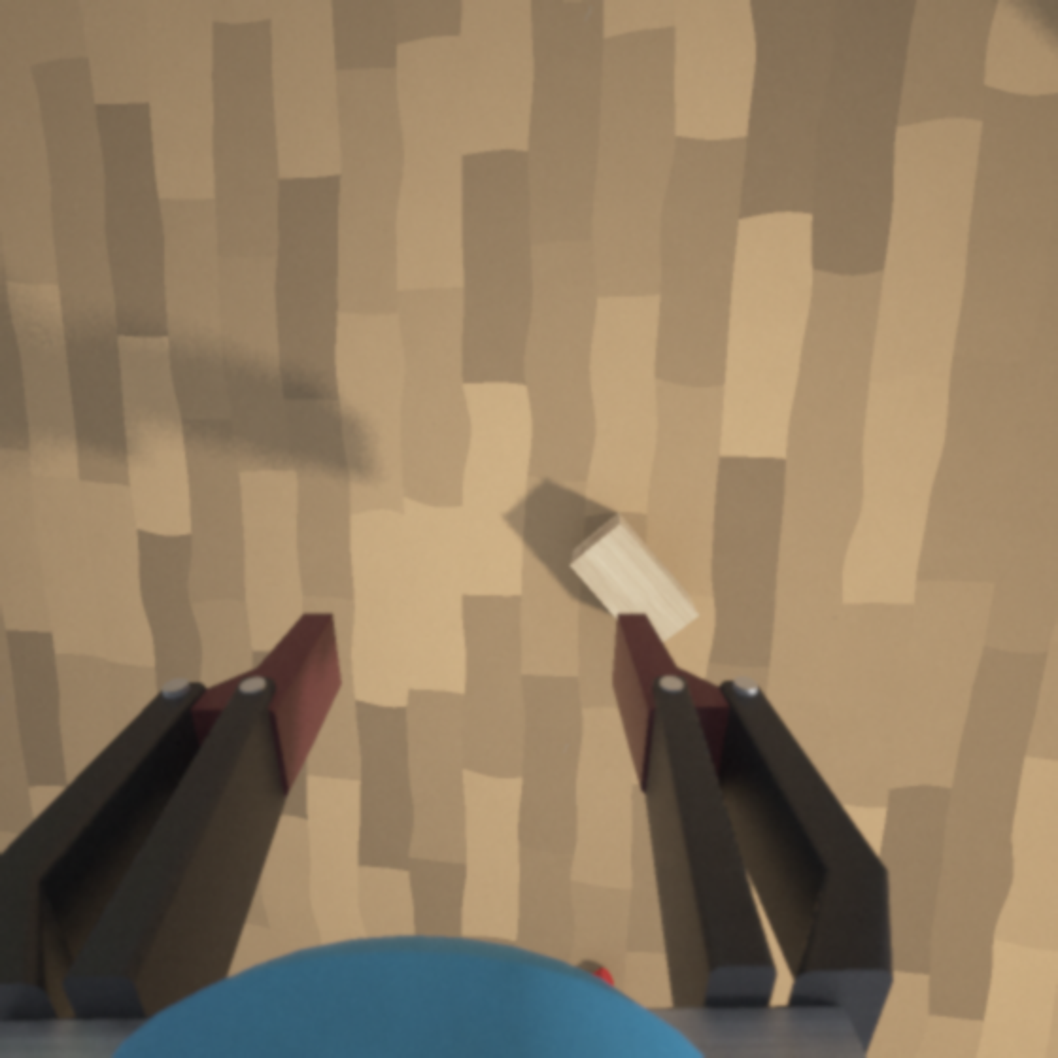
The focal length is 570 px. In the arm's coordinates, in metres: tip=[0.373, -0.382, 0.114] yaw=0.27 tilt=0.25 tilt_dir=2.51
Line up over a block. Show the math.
Block: pixel (631, 577)
Going straight down, the gripper lands at: (529, 560)
Error right in the image ≈ 0.044 m
Error up in the image ≈ 0.001 m
Image right, in the arm's axes = (cos(yaw), sin(yaw)) = (cos(0.27), sin(0.27)) = (0.964, 0.267)
Image up, in the arm's axes = (-sin(yaw), cos(yaw)) = (-0.267, 0.964)
Move = error right · image right + error up · image up = 0.044 · (0.964, 0.267) + 0.001 · (-0.267, 0.964) = (0.042, 0.013) m
Target = tip + move = (0.373, -0.382) + (0.042, 0.013) = (0.415, -0.369) m
Distance to move = √(0.042² + 0.013²) = 0.044 m
Lined up to begin with (within 0.02 m)? 0.044 ≥ 0.02, so no
